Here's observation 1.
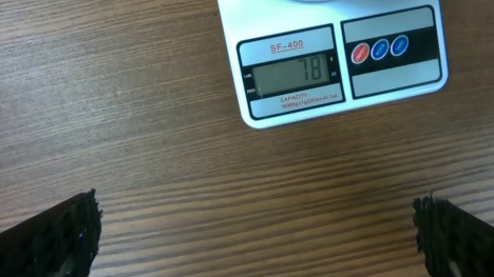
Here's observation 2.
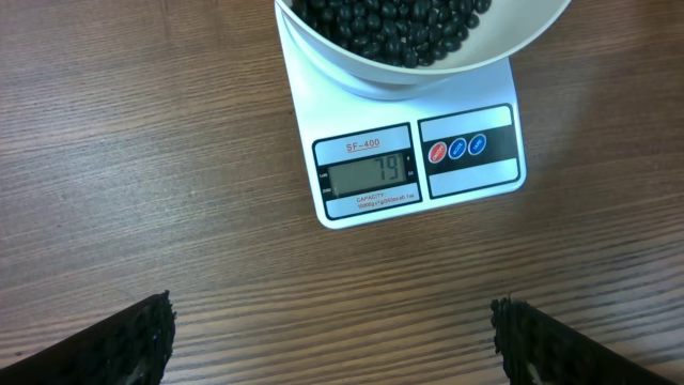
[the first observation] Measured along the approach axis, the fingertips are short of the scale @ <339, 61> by 15.3 centimeters.
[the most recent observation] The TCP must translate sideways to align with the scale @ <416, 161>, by 5.0 centimeters right.
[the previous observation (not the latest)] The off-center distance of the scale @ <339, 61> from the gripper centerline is 5.0 centimeters right.
